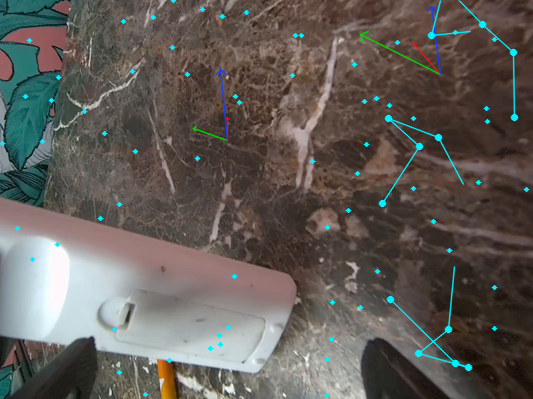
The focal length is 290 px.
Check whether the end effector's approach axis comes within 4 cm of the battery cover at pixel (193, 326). yes
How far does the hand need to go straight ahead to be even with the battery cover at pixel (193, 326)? 2.1 cm
